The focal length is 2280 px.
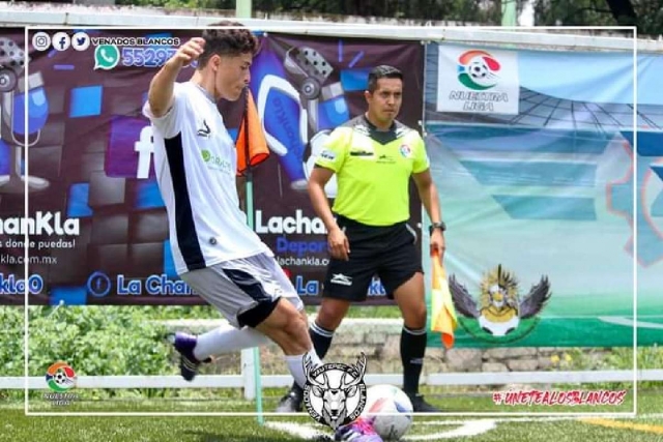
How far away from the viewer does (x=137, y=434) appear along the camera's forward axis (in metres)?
11.4

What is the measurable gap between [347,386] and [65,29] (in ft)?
16.9

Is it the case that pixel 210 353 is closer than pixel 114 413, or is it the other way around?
pixel 210 353

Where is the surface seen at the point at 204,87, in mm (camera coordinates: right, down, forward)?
(-569, -599, 10203)

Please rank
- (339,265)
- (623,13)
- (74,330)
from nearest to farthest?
(339,265) < (74,330) < (623,13)

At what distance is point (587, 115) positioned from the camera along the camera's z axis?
16.4 meters

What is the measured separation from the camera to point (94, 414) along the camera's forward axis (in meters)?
13.2

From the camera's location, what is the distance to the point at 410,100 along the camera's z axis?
51.7 feet

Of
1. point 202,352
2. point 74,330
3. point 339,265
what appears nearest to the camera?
point 202,352

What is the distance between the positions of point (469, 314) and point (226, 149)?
6146mm

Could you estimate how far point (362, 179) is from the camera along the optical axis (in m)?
13.3

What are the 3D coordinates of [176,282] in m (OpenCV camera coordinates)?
(-1.03, 0.41, 15.21)

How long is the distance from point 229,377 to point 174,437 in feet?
14.7

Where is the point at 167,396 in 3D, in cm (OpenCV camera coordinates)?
(-115, 123, 1596)

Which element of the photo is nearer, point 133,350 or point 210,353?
point 210,353

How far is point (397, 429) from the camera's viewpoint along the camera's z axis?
11070 mm

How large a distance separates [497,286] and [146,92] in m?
2.91

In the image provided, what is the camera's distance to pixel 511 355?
17.2m

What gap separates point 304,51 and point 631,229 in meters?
2.90

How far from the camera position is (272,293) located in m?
10.1

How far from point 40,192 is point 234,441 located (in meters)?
4.59

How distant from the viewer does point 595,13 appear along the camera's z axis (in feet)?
115

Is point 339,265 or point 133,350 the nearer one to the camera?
point 339,265
